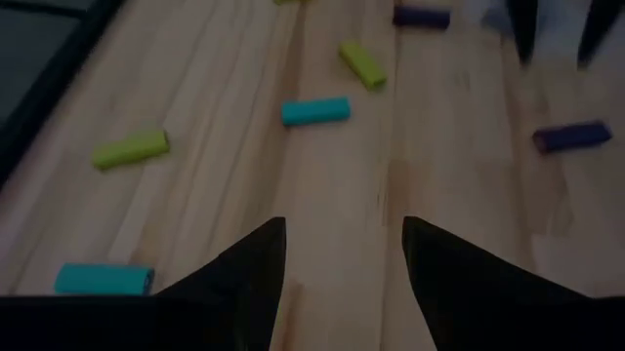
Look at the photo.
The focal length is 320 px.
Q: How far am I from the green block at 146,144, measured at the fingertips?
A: The green block at 146,144 is 29.0 centimeters away.
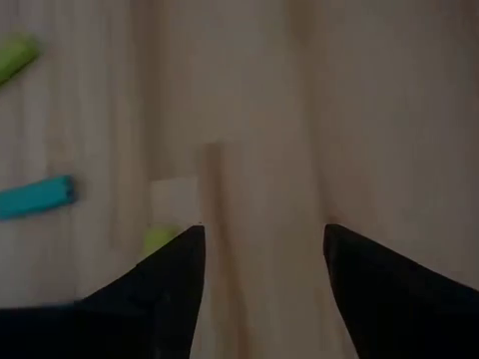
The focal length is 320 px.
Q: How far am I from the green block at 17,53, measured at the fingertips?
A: The green block at 17,53 is 31.2 centimeters away.
